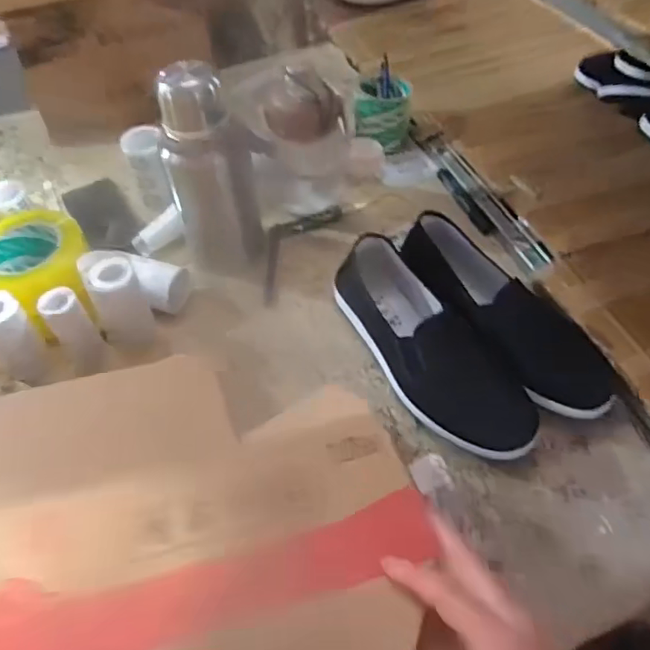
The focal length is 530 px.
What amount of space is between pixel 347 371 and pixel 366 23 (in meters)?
0.869

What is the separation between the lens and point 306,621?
35.1 cm

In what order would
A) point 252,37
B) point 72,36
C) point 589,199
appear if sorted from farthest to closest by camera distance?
point 252,37 > point 72,36 > point 589,199

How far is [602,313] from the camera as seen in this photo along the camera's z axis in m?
0.607

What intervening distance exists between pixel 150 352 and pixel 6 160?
548 millimetres

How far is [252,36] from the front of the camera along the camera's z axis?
2194 mm

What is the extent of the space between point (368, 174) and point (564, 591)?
21.74 inches

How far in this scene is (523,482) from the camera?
0.533 m

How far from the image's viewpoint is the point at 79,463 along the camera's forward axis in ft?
1.577

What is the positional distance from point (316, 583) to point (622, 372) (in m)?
0.387

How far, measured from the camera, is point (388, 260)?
595mm

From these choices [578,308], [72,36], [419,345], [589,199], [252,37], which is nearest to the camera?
[419,345]

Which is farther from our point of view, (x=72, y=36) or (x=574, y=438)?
(x=72, y=36)

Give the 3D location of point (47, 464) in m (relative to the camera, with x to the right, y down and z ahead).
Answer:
(-0.245, 0.122, 0.465)

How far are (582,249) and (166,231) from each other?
1.695 ft

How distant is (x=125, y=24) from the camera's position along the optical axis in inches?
32.62

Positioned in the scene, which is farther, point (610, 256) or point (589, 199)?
point (589, 199)

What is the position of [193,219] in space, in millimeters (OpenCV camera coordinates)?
(-157, -126, 621)

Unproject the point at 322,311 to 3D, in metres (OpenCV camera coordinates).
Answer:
(-0.003, -0.017, 0.636)

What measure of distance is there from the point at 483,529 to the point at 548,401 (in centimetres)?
13.7

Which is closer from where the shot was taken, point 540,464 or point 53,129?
point 540,464

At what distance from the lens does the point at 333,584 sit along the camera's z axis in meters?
0.366

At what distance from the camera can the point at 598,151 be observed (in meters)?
0.759
